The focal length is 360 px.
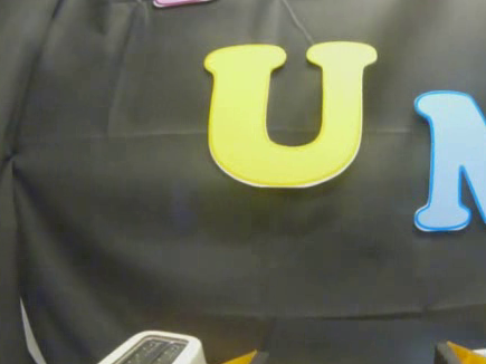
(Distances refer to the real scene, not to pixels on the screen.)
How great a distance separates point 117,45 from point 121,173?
35.6 cm

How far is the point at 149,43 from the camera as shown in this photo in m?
0.773

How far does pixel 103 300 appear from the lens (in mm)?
774

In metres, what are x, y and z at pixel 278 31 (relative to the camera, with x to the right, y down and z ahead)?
(0.059, -0.370, 0.709)

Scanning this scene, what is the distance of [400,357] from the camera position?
377 millimetres

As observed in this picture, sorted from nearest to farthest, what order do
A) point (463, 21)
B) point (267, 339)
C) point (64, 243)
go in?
point (267, 339)
point (463, 21)
point (64, 243)

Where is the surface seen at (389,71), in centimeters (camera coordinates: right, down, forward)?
(28.2, -25.7, 64.5)

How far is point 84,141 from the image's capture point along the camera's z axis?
770mm

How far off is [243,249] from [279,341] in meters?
0.246

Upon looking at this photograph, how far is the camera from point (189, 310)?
71.8 centimetres

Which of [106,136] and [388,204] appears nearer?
[388,204]

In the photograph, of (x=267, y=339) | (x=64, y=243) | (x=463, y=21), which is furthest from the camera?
(x=64, y=243)

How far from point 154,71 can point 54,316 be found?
71.8 centimetres

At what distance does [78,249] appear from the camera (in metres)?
0.775

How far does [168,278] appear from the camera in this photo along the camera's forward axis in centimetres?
72.4

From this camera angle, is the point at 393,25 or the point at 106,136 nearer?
the point at 393,25

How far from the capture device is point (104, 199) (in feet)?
2.473

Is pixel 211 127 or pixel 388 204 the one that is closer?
pixel 388 204

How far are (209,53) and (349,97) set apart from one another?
0.325 m

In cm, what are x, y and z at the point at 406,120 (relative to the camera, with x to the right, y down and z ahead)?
(31.0, -14.1, 63.0)

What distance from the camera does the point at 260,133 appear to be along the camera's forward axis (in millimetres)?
681

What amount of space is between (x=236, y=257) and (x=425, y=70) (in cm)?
57.7

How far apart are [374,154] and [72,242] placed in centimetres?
70.8
